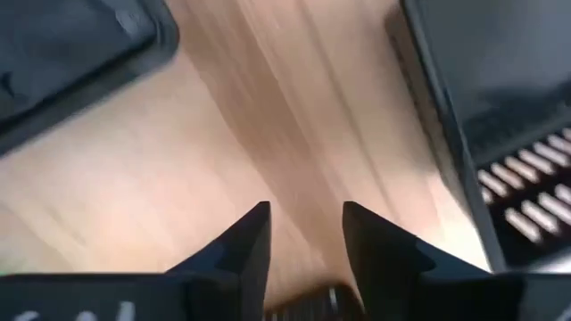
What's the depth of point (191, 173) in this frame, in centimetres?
around 14.1 centimetres
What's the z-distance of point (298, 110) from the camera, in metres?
around 0.134 metres
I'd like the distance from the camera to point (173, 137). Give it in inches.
around 5.3 inches
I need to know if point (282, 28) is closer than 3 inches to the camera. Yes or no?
no
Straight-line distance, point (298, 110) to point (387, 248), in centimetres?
around 7.9 centimetres
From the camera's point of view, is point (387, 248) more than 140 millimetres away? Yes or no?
no
